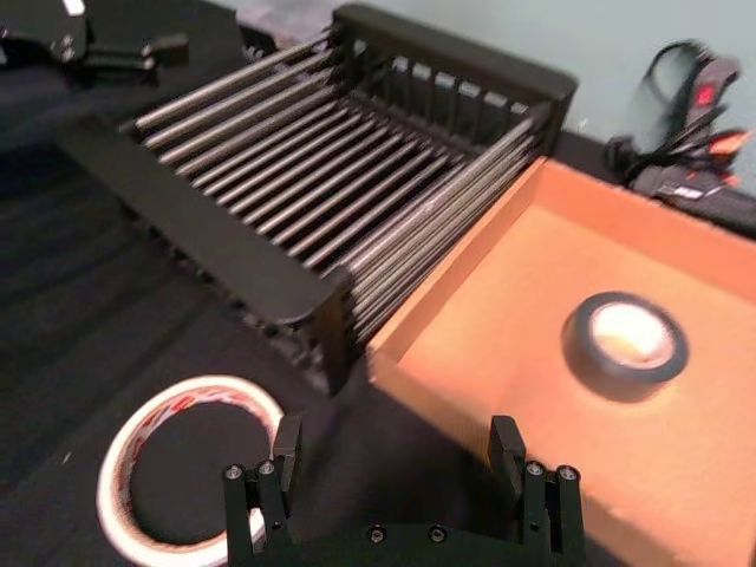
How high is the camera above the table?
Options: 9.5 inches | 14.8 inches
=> 9.5 inches
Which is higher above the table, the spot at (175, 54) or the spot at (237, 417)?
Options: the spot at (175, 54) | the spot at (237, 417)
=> the spot at (175, 54)
